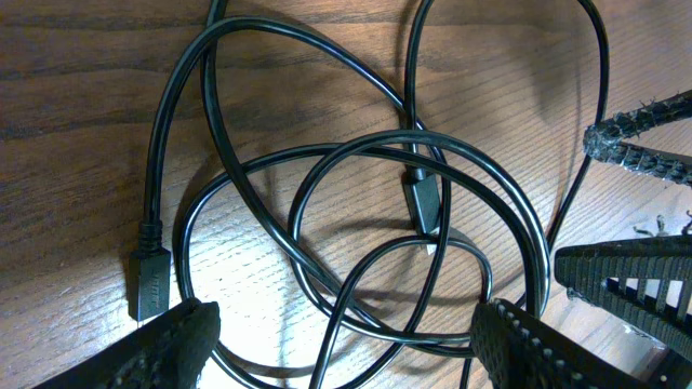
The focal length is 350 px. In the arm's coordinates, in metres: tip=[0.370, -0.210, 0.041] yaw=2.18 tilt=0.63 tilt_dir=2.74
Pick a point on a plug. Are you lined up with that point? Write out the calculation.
Plug: at (149, 258)
Where the gripper would land if lowered vertically: (277, 265)
Gap right in the image ≈ -0.044 m
Gap up in the image ≈ 0.012 m
Image right, in the arm's axes = (cos(yaw), sin(yaw)) = (cos(2.18), sin(2.18)) = (-0.572, 0.820)
Image up, in the arm's axes = (-sin(yaw), cos(yaw)) = (-0.820, -0.572)
Move = gap right × image right + gap up × image up = -0.044 × (-0.572, 0.820) + 0.012 × (-0.820, -0.572) = (0.015, -0.043) m
New position = tip + move = (0.370, -0.210) + (0.015, -0.043) = (0.385, -0.253) m
Length of the move = √(0.015² + (-0.043)²) = 0.046 m
Lined up (within 0.02 m)? 0.046 ≥ 0.02, so no
